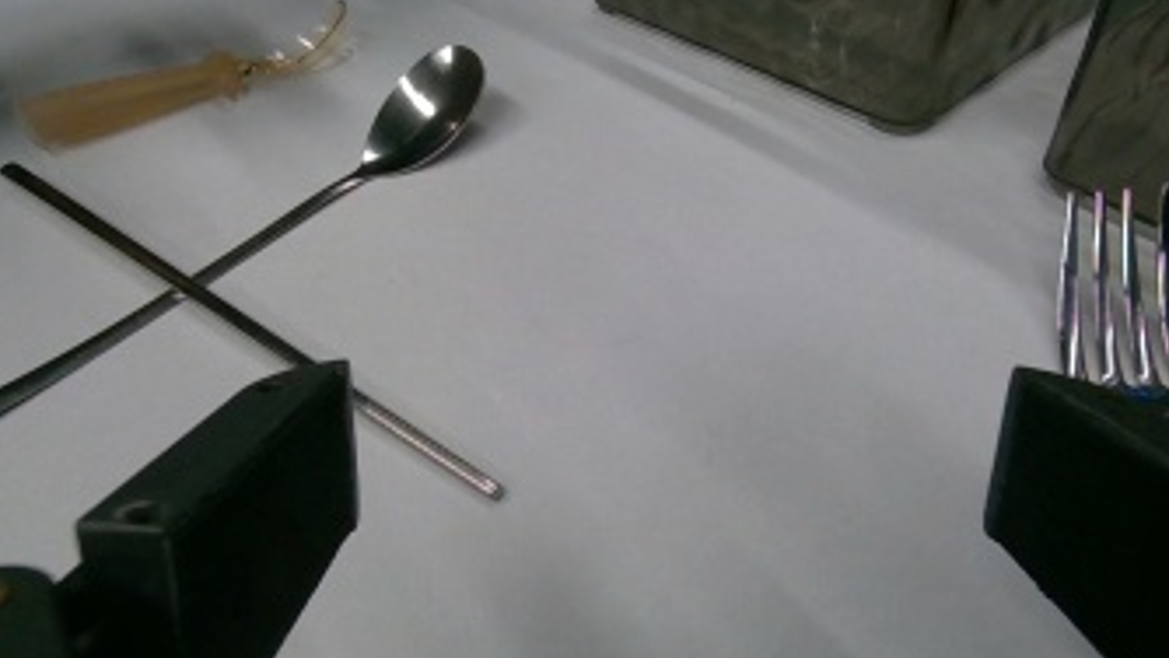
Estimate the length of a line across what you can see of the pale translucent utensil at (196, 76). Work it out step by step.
True size: about 12.5 cm
Opposite edges: (28, 130), (345, 30)
Size in pixels = sqrt((345 - 28)^2 + (130 - 30)^2) = 332 px
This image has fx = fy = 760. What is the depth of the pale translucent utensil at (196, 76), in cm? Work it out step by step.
Distance from the camera = focal length * true size / size in pixels = 760 * 12.5 / 332 = 28.6 cm
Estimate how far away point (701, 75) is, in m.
0.253
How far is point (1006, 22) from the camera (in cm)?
20.9
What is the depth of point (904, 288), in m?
0.177
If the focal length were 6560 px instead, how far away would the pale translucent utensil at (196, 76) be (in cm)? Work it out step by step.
Distance from the camera = focal length * true size / size in pixels = 6560 * 12.5 / 332 = 247.0 cm
